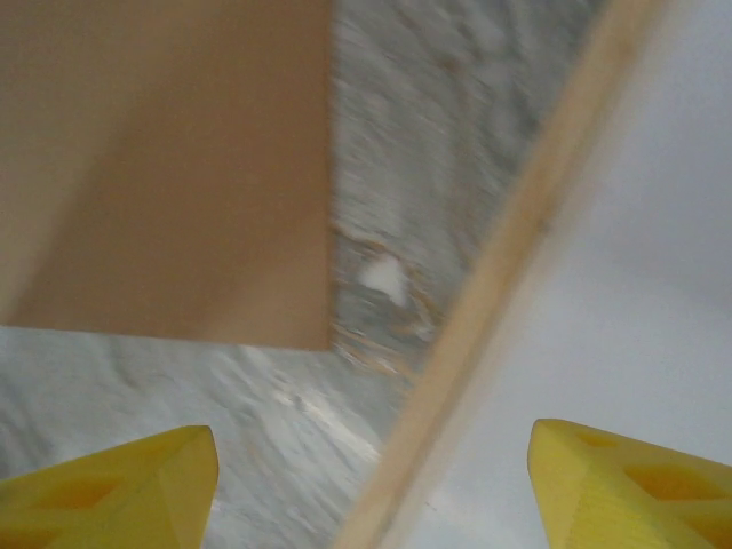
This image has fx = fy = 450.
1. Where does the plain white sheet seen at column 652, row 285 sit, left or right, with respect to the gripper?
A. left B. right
B. right
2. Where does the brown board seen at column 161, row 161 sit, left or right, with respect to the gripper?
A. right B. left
B. left
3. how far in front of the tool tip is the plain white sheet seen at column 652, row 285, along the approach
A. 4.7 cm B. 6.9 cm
B. 6.9 cm
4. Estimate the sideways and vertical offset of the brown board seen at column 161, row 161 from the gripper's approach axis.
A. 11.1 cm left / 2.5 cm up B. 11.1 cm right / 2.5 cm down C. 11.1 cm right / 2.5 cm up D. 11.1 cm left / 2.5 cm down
A. 11.1 cm left / 2.5 cm up
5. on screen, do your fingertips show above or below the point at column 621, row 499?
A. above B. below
A. above
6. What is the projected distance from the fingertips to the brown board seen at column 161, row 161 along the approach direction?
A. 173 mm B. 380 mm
A. 173 mm
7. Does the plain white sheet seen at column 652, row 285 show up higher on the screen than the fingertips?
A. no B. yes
B. yes
